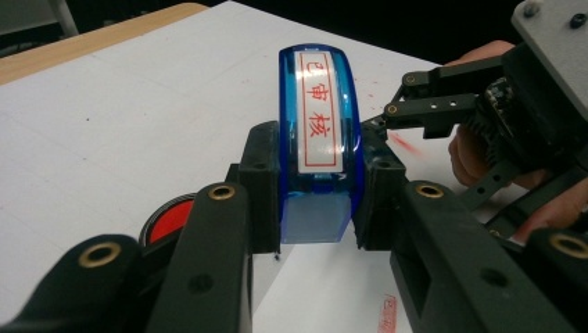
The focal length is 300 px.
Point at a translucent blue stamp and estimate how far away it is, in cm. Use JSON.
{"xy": [321, 163], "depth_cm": 8.9}
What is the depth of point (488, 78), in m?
0.171
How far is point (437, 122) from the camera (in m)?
0.182
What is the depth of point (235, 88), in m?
0.345
